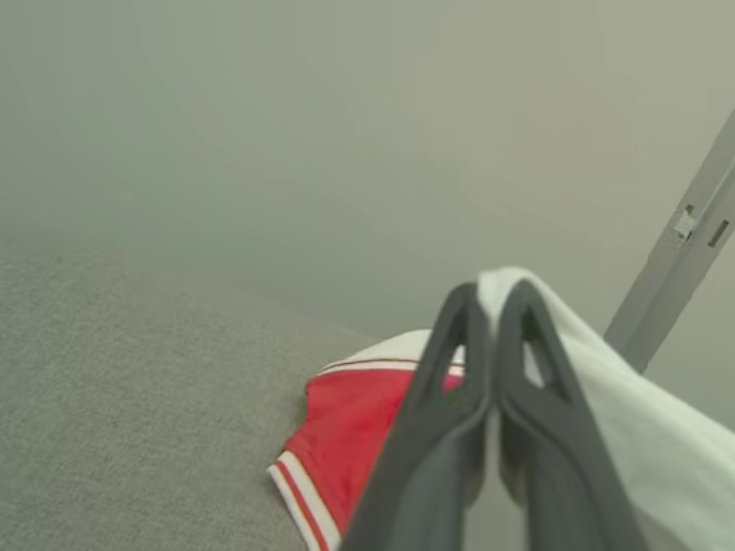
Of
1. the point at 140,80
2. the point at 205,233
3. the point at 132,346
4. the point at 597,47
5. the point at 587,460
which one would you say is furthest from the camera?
the point at 205,233

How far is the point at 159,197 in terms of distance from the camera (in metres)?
0.77

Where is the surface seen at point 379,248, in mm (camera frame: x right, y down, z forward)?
(16, -31, 772)

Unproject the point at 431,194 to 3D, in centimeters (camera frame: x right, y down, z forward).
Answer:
(7.1, -8.9, 74.1)

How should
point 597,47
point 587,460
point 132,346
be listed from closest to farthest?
point 587,460 → point 132,346 → point 597,47

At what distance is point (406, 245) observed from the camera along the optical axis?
2.519 feet

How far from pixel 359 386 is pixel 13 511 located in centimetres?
17.6

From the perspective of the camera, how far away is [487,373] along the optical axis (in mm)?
84

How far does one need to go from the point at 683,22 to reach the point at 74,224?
68.3 centimetres

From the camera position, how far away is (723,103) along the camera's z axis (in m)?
0.68

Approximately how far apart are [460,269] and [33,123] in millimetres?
473

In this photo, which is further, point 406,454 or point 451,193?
point 451,193

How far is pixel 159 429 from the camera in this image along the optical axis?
0.34 m

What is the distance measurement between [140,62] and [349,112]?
8.36 inches

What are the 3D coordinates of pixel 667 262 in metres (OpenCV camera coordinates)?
(0.351, -0.016, 0.752)

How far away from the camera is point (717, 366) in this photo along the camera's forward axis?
79.8 centimetres

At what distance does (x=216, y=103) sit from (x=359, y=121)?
146 millimetres

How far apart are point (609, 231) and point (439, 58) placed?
27.1 cm

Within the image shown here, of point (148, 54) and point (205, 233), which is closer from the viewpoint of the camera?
point (148, 54)

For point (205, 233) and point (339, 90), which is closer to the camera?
point (339, 90)

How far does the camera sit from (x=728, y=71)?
66.4 cm

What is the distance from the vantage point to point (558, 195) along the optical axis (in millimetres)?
730

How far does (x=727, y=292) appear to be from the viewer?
0.76m
